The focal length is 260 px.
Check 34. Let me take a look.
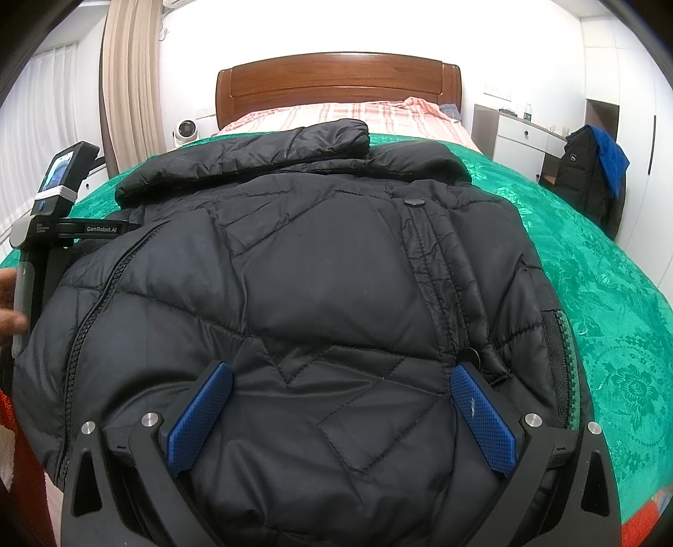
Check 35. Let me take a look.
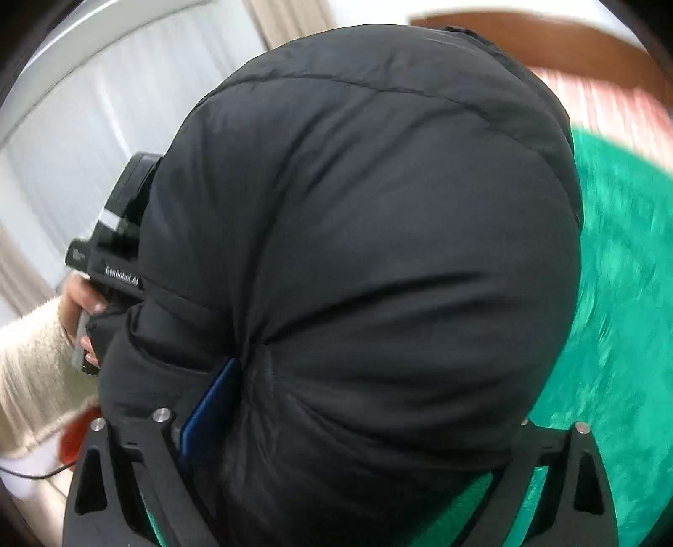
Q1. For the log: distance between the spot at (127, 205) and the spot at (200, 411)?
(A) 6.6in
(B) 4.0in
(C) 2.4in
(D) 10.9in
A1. (A)

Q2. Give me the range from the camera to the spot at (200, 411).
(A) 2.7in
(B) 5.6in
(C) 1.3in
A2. (A)

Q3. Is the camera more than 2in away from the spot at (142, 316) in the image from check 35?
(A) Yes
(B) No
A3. (A)

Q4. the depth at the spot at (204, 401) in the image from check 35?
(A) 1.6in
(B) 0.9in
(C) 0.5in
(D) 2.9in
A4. (D)

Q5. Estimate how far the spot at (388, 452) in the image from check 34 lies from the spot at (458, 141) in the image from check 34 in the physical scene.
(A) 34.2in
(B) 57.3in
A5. (B)

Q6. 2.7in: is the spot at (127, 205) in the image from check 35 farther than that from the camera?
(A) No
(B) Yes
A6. (B)

